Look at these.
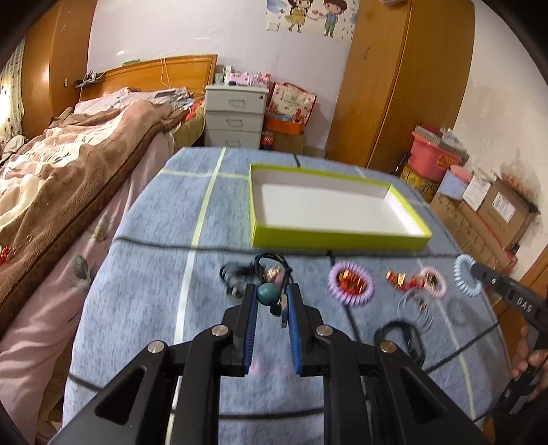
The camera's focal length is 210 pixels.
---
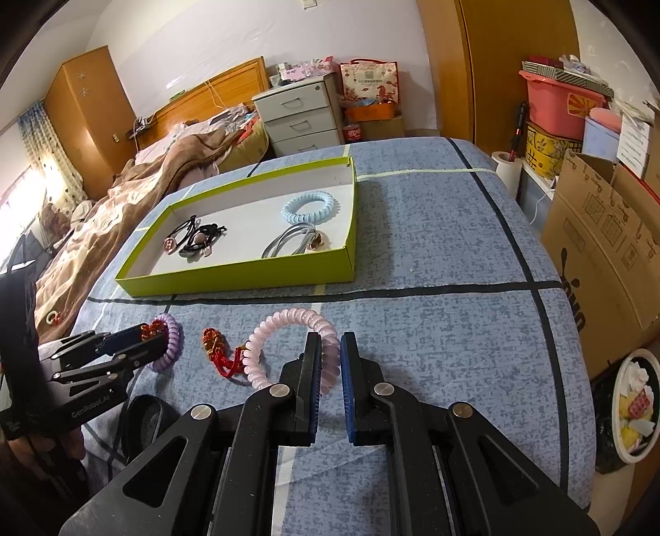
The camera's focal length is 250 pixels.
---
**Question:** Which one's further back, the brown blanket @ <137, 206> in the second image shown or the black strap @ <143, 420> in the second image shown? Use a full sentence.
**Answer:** Ranking the brown blanket @ <137, 206> in the second image shown and the black strap @ <143, 420> in the second image shown by depth, the farther comes out as the brown blanket.

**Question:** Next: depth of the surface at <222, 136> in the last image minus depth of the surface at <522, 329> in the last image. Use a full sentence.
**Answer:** With the surface at <522, 329> in the last image set to zero depth, the surface at <222, 136> in the last image sits at 1007 mm.

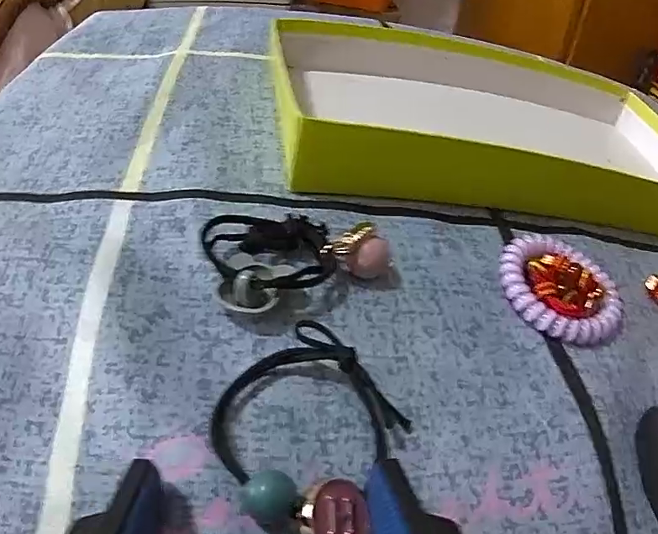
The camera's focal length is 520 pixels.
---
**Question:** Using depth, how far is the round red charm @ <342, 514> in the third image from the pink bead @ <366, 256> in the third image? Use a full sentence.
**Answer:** The round red charm @ <342, 514> in the third image and the pink bead @ <366, 256> in the third image are 86 mm apart.

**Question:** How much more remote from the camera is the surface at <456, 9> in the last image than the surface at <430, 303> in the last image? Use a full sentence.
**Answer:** The depth gap between the surface at <430, 303> in the last image and the farther surface at <456, 9> in the last image is 1514 mm.

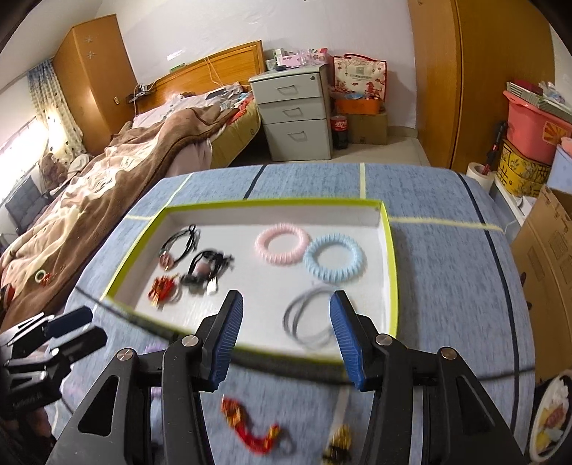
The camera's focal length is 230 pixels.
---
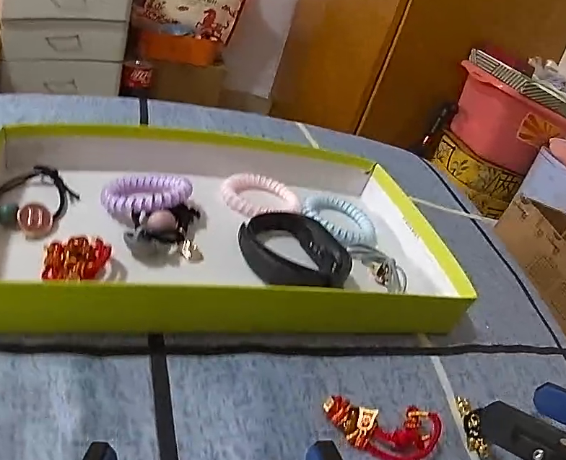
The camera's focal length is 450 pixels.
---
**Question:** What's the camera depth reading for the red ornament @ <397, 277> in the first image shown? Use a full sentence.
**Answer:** Along the camera's viewing axis, the red ornament @ <397, 277> in the first image shown is 221 mm out.

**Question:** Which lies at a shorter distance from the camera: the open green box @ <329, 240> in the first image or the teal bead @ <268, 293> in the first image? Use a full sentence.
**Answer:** Between the open green box @ <329, 240> in the first image and the teal bead @ <268, 293> in the first image, the one closer to the camera is the teal bead.

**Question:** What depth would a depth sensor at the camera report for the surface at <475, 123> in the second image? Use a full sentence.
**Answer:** The camera sees the surface at <475, 123> in the second image at a depth of 705 mm.

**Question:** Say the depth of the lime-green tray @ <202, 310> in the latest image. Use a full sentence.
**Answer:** The lime-green tray @ <202, 310> in the latest image has a depth from the camera of 180 mm.

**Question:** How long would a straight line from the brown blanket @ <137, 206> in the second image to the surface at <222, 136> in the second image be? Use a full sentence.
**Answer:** The distance of the brown blanket @ <137, 206> in the second image from the surface at <222, 136> in the second image is about 685 mm.

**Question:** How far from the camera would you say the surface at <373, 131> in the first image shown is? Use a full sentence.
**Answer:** The photo places the surface at <373, 131> in the first image shown at a depth of 962 mm.

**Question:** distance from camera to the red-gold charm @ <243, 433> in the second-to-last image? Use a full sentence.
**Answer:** The z-distance from the camera to the red-gold charm @ <243, 433> in the second-to-last image is 110 mm.

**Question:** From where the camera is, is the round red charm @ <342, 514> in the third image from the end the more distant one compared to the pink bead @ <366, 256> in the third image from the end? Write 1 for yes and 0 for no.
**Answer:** 0

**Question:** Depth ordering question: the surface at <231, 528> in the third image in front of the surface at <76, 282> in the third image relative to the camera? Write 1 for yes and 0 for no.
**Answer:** 1

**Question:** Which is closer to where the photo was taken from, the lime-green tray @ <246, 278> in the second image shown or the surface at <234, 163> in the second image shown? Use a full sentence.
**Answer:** Comparing how far the lime-green tray @ <246, 278> in the second image shown and the surface at <234, 163> in the second image shown are from the camera, the nearer is the lime-green tray @ <246, 278> in the second image shown.

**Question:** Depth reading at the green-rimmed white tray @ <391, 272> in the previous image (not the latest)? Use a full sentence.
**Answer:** The camera sees the green-rimmed white tray @ <391, 272> in the previous image (not the latest) at a depth of 154 mm.

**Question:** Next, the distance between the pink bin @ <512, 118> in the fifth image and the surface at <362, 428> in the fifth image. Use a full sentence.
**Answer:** The straight-line distance between the pink bin @ <512, 118> in the fifth image and the surface at <362, 428> in the fifth image is 1021 mm.

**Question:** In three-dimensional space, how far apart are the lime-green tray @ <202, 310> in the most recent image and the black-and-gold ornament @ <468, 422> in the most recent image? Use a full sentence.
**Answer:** The segment joining the lime-green tray @ <202, 310> in the most recent image and the black-and-gold ornament @ <468, 422> in the most recent image has a length of 147 mm.

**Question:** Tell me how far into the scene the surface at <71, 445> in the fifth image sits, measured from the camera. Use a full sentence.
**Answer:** The distance from the camera to the surface at <71, 445> in the fifth image is 130 mm.

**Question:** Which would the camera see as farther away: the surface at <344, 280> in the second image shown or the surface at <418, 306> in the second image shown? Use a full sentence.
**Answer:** Seen from the camera, of the surface at <344, 280> in the second image shown and the surface at <418, 306> in the second image shown the further one is the surface at <344, 280> in the second image shown.

